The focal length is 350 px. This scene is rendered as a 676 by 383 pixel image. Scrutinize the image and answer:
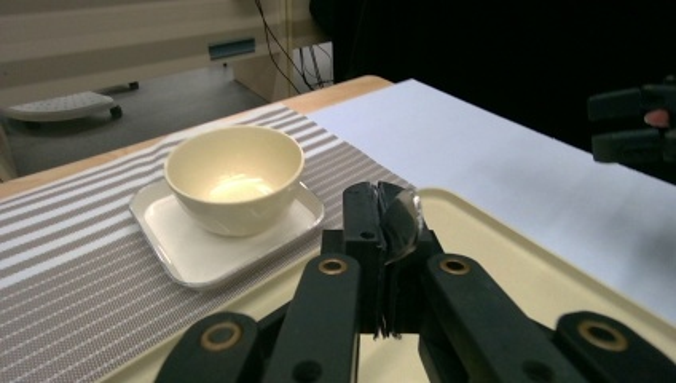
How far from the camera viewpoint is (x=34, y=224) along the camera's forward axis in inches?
12.72

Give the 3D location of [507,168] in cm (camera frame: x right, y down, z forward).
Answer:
(21.9, -3.0, 44.7)

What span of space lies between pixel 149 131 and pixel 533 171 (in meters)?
1.621

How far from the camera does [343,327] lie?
0.055 m

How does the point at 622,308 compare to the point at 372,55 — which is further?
the point at 372,55

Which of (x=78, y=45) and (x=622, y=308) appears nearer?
(x=622, y=308)

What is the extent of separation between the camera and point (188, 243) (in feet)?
1.032

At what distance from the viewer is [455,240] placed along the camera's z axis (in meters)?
0.336

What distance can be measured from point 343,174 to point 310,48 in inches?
63.28

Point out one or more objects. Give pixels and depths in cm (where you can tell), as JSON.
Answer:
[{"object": "metal spoon", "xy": [404, 222]}, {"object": "cream bowl", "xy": [235, 176], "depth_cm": 36.0}, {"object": "beige tray", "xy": [510, 264], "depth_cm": 31.8}, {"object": "square white saucer", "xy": [160, 219], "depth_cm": 33.7}]

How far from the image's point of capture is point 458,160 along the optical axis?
1.487 feet

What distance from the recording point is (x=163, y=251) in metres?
0.303

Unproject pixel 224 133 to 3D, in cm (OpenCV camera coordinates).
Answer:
(-11.5, -5.9, 34.7)

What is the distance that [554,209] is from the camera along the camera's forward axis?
0.385 metres

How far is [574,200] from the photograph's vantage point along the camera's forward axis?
1.313 ft

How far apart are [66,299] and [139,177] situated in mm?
155

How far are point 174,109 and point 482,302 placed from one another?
196.7cm
